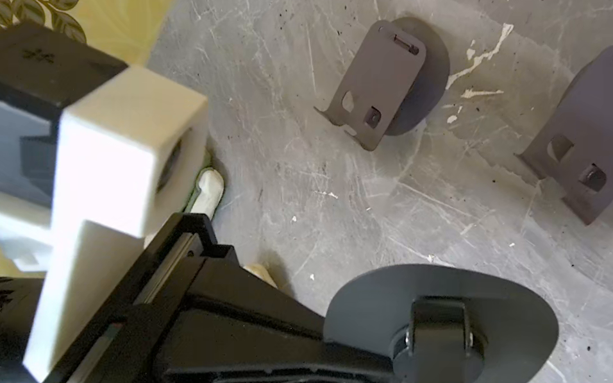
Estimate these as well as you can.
Which has the larger depth value, the point at (x=324, y=326) or the point at (x=105, y=169)? Answer in a sentence.
The point at (x=324, y=326), it's more distant.

Where along the depth axis is the point at (x=11, y=151), counting from the camera in millimetres? Answer in a sentence.
That's 128 millimeters.

How much distance separates the camera from the point at (x=131, y=6) in millimetres? Tell me briefly.
580 millimeters from the camera.

